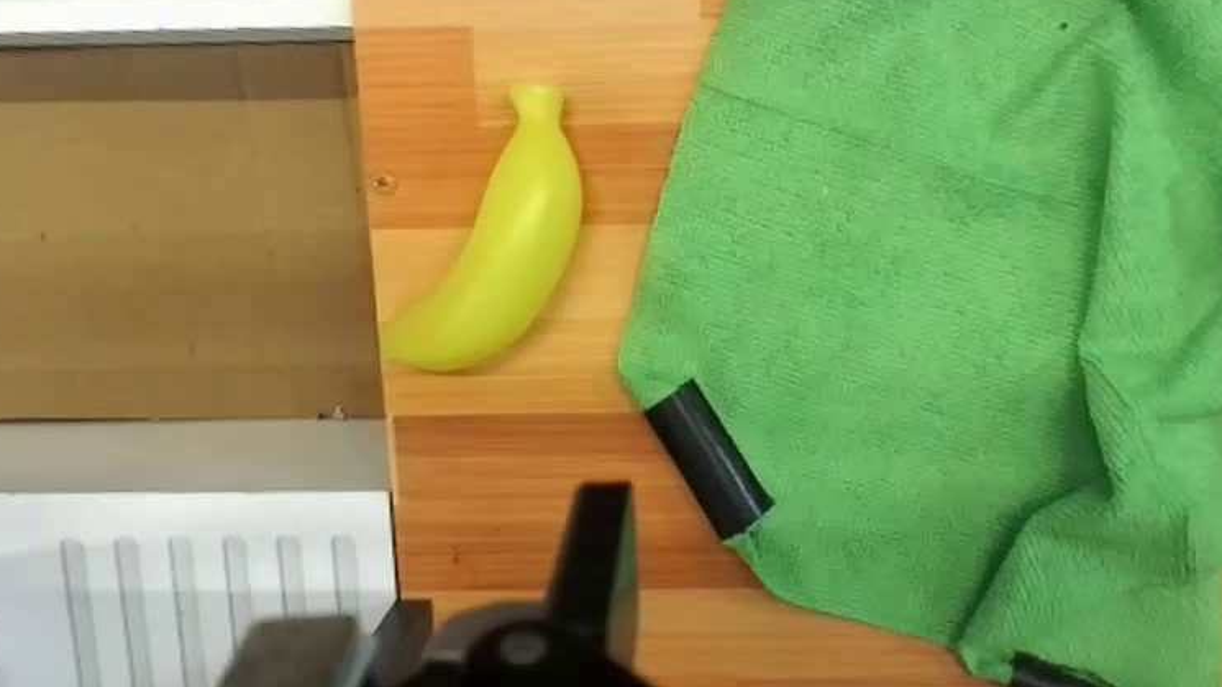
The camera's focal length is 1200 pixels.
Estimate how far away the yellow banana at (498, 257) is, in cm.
36.3
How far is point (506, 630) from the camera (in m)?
0.116
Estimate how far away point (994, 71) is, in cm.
35.0
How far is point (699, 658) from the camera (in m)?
0.401
